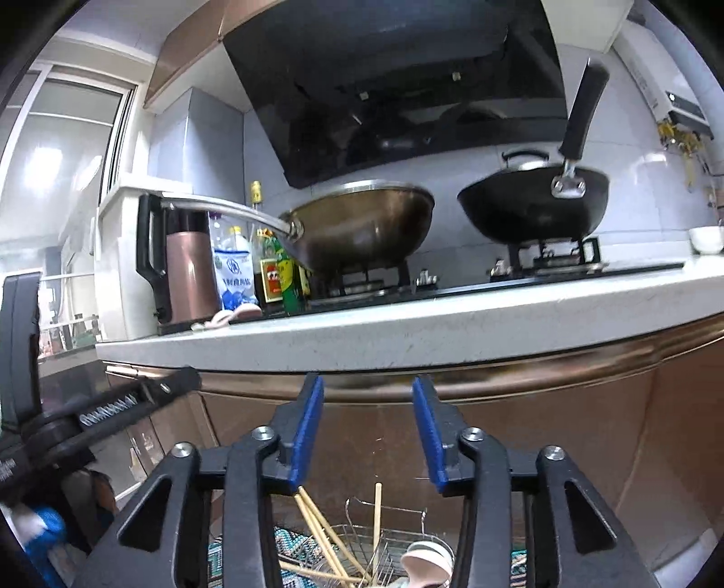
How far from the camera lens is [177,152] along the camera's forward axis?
630mm

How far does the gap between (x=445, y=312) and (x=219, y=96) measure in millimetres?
1141

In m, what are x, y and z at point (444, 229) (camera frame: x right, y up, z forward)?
(0.217, 0.224, 0.746)

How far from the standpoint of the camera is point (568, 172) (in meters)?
0.282

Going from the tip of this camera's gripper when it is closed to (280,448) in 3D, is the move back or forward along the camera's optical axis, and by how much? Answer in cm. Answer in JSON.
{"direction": "back", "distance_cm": 5.4}

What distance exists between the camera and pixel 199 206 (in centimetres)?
32.1

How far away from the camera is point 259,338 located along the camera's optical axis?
272 millimetres

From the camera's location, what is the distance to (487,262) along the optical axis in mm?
725

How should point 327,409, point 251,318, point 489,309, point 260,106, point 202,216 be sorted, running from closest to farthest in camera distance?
point 489,309, point 327,409, point 251,318, point 202,216, point 260,106

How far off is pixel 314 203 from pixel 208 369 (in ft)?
0.927

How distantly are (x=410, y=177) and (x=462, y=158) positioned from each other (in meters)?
0.165

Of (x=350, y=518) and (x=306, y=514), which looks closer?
(x=306, y=514)

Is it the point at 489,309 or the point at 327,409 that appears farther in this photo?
the point at 327,409

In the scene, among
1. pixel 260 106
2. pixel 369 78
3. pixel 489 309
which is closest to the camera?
pixel 489 309

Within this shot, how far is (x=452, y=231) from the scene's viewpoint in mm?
741

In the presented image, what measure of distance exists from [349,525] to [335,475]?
0.103 metres

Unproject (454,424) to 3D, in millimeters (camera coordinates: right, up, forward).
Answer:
(30, -39, 86)

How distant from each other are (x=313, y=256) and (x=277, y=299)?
241 millimetres

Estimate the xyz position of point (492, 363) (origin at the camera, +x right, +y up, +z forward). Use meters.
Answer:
(0.101, -0.045, 0.209)

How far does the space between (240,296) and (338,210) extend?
321 mm

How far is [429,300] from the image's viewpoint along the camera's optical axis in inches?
11.18

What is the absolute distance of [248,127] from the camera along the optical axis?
89.4 cm

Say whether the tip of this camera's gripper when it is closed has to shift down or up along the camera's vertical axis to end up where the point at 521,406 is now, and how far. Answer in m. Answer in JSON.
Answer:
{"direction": "down", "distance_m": 0.049}

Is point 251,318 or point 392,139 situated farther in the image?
point 392,139

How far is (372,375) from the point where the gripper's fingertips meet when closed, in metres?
0.115

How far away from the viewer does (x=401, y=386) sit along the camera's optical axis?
0.235m

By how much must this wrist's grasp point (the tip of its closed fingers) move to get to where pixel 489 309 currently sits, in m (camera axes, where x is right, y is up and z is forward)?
(0.092, 0.036, 0.071)
